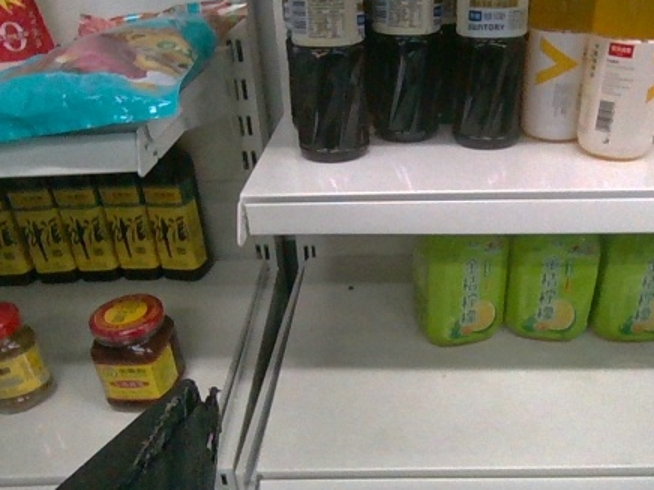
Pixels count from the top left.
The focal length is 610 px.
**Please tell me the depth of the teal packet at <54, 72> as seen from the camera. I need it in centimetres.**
47.7 cm

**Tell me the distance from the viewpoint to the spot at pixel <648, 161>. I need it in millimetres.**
513 mm

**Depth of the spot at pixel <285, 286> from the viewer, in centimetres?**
92.2 cm

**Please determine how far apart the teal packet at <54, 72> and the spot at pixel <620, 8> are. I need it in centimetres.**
44.2 cm

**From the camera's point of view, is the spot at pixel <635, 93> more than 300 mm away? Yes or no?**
yes

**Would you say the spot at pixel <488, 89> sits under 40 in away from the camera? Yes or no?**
yes

